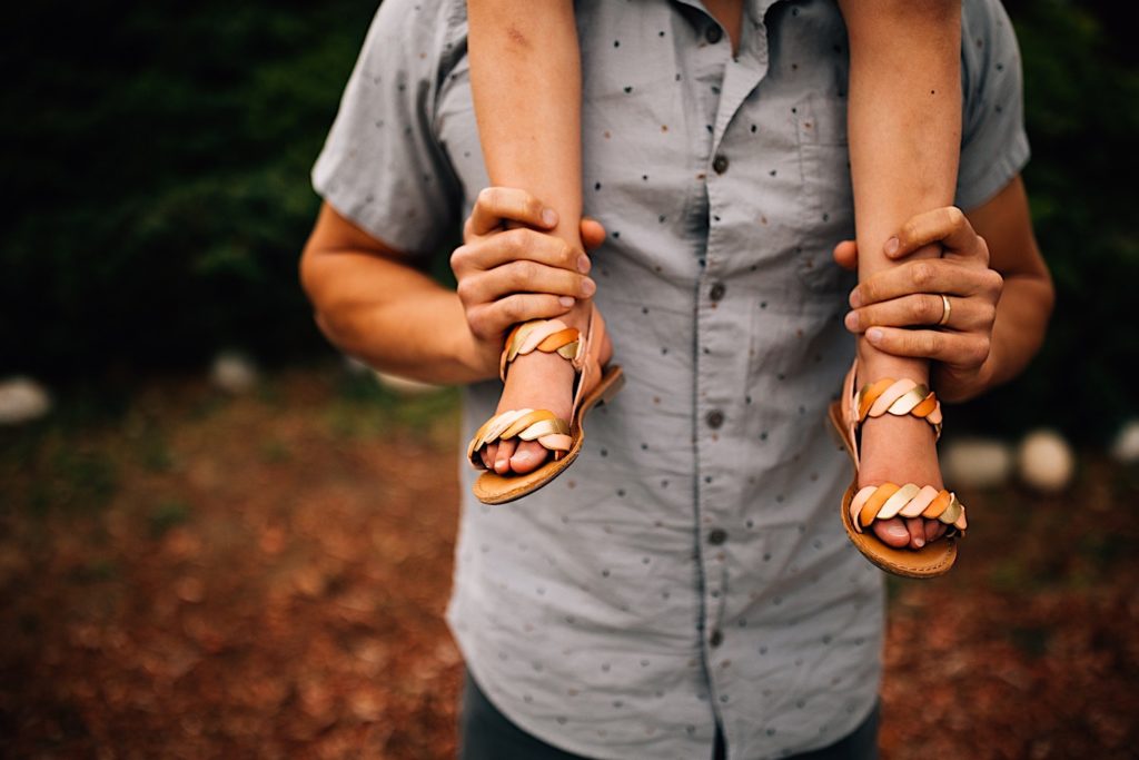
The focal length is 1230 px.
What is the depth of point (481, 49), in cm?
89.0
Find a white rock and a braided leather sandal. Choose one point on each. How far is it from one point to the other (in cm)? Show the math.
White rock: at (977, 463), depth ≈ 244.1 cm
Braided leather sandal: at (892, 492), depth ≈ 83.4 cm
Offset in the image plane ≈ 59.5 cm
Depth offset = 244.1 - 83.4 = 160.7 cm
Straight-line distance = √(offset in the image plane² + depth offset²) = √(59.5² + 160.7²) = 171.4 cm
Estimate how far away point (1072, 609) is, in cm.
207.1
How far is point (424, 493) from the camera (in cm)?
250.3
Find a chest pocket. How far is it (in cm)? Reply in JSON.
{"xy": [824, 190], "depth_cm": 90.5}
